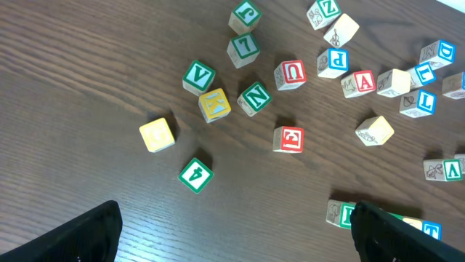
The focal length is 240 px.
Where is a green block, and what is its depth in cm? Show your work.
Pixel: (196, 175)
Edge pixels: (187, 185), (204, 165)
Apparent span = sqrt((204 - 187)^2 + (185 - 165)^2) = 26 px
Actual span ≈ 2.9 cm
Distance from the camera = focal length * actual span / apparent span = 240 * 2.9 / 26 = 26.8 cm
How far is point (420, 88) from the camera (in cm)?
37.6
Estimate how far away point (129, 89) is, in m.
0.295
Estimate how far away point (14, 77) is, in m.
0.273
